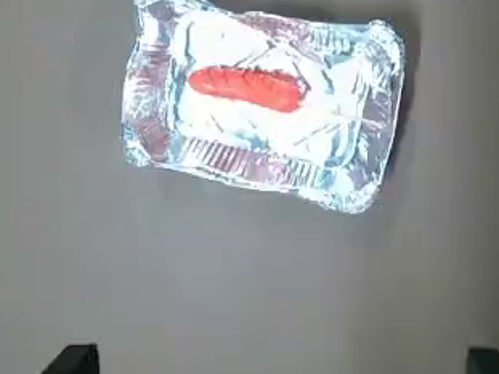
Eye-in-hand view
Can you estimate how wide the crinkled foil pan @ (369, 135) actually is, in inches? Number only. Answer: 5.8
What is the longest dimension of the crinkled foil pan @ (369, 135), in inches? Number only. Answer: 9.1
